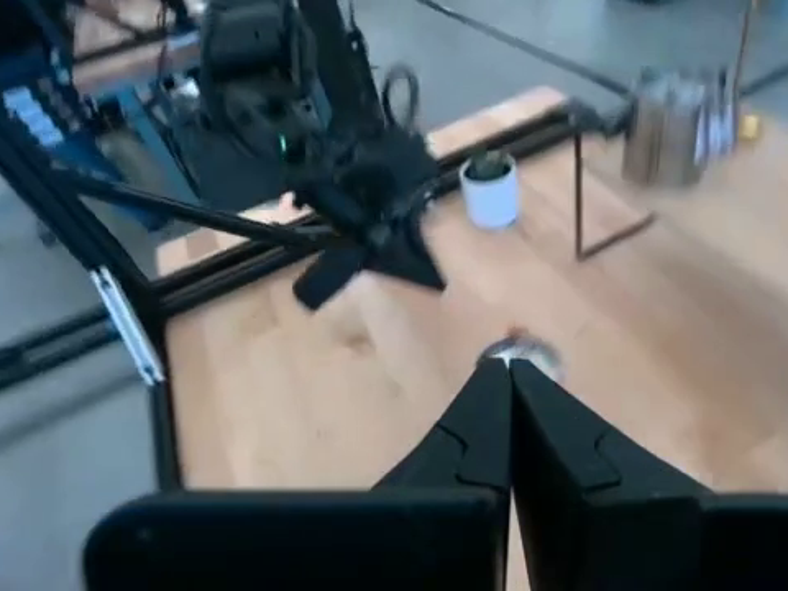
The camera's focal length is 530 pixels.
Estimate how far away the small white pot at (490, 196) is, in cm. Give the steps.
Real size: about 7.3 cm
Edge pixels: (463, 196), (517, 191)
Apparent size = sqrt((517 - 463)^2 + (196 - 191)^2) = 54 px
Distance from the camera = focal length * real size / apparent size = 530 * 7.3 / 54 = 71.6 cm
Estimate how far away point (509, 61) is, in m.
3.134
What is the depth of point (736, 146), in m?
0.541
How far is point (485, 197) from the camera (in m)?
0.709
